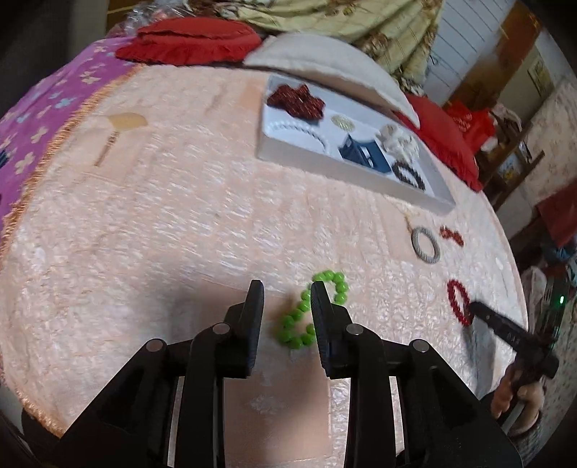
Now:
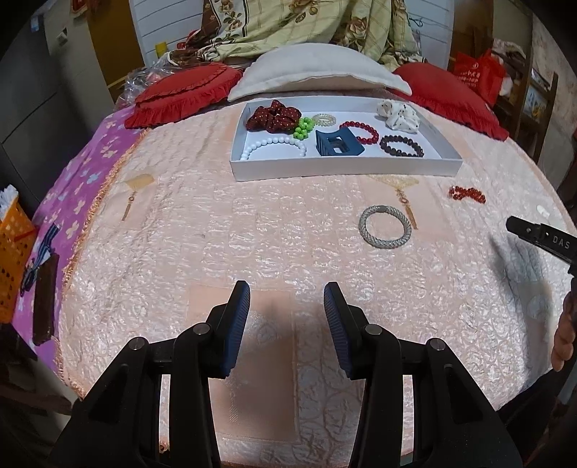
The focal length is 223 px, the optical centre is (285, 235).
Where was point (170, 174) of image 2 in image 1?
[170, 123]
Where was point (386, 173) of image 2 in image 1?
[396, 198]
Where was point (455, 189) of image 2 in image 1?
[444, 229]
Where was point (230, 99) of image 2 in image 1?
[246, 64]
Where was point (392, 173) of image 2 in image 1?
[400, 199]
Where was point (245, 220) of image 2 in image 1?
[271, 210]
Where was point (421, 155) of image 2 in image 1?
[422, 189]
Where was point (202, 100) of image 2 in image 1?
[219, 54]
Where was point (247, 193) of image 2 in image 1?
[271, 177]
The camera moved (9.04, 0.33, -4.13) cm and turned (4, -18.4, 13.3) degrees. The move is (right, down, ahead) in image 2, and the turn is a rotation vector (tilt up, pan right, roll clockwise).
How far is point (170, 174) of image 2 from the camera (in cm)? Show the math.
Match in image 1: (170, 123)
Lens distortion: too large to triangulate
Estimated depth ≈ 30.2 cm
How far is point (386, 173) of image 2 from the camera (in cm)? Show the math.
Match in image 1: (396, 198)
Lens distortion: too large to triangulate
Estimated depth ≈ 26.6 cm
